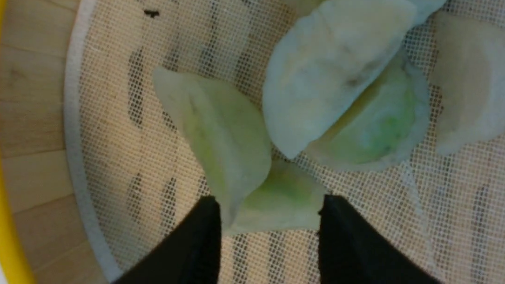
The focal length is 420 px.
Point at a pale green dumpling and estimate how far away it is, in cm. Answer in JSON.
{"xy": [369, 141], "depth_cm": 13.4}
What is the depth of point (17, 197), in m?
0.125
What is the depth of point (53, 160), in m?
0.142
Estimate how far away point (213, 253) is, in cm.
10.0
